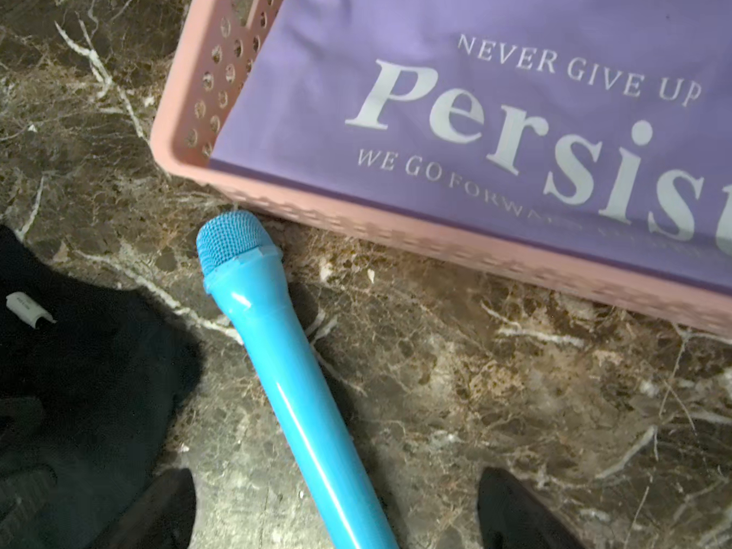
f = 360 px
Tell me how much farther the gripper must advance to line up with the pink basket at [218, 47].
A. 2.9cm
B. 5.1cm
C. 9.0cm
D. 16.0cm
D. 16.0cm
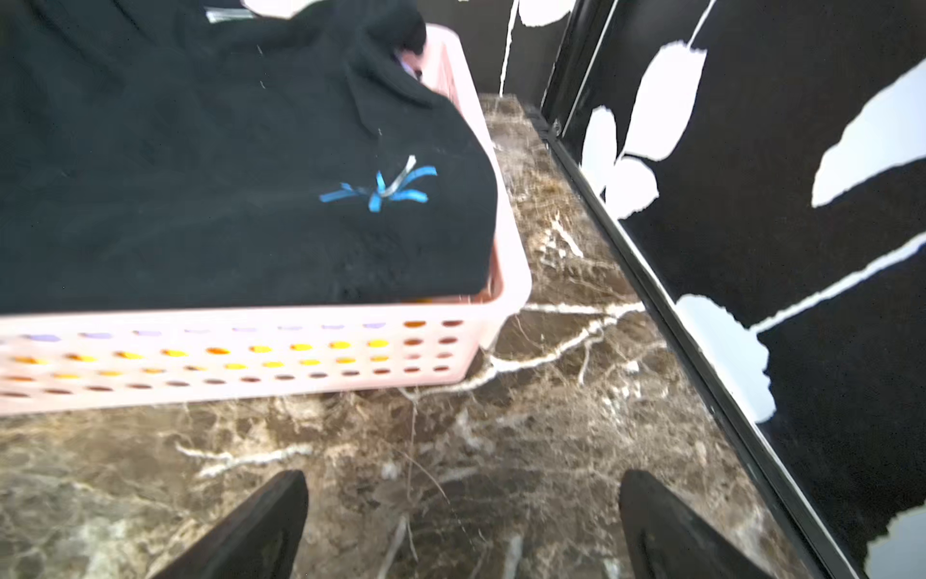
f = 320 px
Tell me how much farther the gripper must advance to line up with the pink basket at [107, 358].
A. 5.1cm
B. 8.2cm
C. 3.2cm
C. 3.2cm
